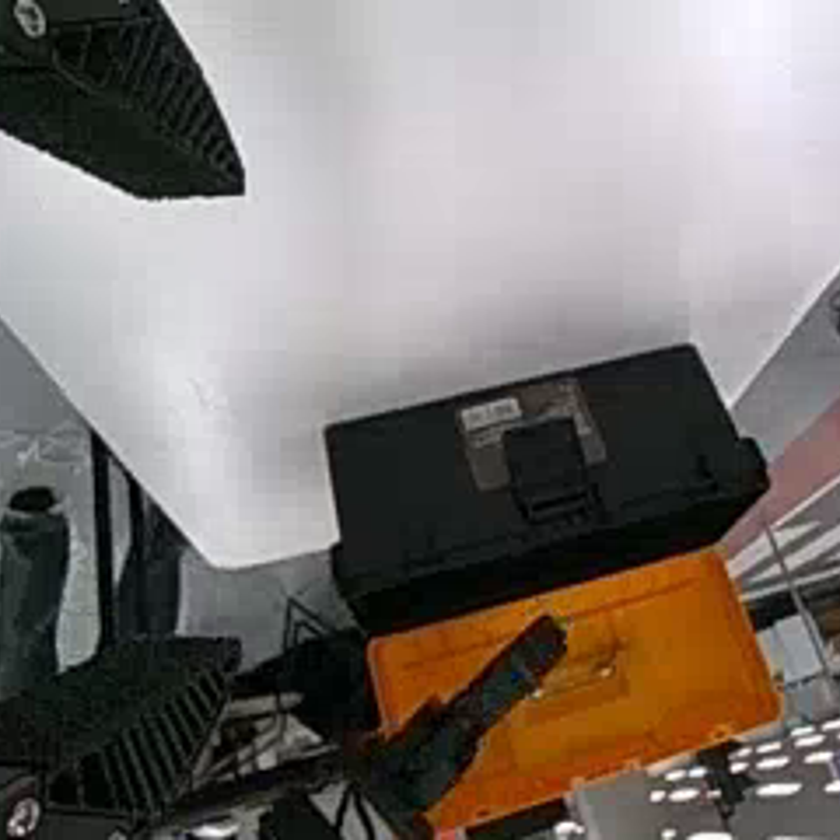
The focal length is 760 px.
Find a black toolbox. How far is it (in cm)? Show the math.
Position in the image: (533, 484)
Edges: (342, 533), (736, 435)
Size in pixels = √((736 − 342)² + (533 − 435)²) = 406 px
Real size ≈ 32.4 cm
Depth = focal length × real size ÷ size in pixels = 760 × 32.4 ÷ 406 = 60.7 cm
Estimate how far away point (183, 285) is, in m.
0.43
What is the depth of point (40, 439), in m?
1.97
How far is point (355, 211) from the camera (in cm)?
41.6
